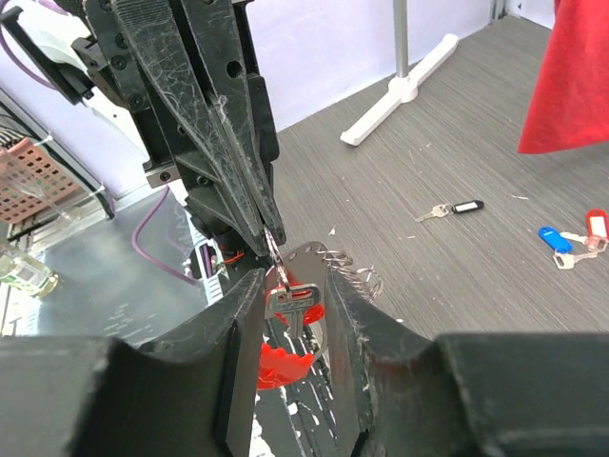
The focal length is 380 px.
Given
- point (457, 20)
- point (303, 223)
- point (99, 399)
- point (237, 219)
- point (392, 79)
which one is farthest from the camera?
point (457, 20)

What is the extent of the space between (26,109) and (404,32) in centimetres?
70.1

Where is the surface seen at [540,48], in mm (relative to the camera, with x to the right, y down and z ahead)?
(485, -373, 746)

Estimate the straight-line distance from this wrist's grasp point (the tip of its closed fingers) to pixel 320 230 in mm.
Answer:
492

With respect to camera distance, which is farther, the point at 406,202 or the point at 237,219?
the point at 406,202

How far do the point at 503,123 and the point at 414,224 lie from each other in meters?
0.264

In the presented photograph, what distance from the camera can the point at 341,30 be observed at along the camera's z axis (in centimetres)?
78.6

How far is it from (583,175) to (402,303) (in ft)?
1.107

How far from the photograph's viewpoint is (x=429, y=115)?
2.377 ft

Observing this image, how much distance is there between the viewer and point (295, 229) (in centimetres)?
65.8

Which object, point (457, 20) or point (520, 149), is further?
point (457, 20)

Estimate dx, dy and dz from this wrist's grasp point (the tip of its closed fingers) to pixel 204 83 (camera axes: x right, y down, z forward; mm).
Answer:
(-41, -86, 20)

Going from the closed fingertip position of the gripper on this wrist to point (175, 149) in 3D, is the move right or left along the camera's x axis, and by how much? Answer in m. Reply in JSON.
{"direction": "left", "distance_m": 0.062}

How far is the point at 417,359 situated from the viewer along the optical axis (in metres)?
0.041

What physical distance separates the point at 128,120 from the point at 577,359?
55.1cm

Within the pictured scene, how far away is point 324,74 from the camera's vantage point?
84.0 centimetres

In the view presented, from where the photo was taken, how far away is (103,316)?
2.194 feet

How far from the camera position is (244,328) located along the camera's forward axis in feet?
0.292

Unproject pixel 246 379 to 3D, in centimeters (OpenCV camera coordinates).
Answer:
(-1.3, 3.7, 9.4)

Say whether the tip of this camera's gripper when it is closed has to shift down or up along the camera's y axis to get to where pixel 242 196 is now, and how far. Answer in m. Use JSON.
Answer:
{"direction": "up", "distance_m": 0.034}

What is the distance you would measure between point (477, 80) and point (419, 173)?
0.881 ft

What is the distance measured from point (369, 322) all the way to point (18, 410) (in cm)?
7.2

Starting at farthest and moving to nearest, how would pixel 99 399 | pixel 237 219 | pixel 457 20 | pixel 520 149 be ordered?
1. pixel 457 20
2. pixel 520 149
3. pixel 237 219
4. pixel 99 399

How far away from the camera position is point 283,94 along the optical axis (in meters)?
0.839

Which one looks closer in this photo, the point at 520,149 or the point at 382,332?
the point at 382,332

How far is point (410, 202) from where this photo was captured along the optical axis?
24.37 inches

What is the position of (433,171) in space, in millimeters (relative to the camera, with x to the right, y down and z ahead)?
(230, -105, 641)
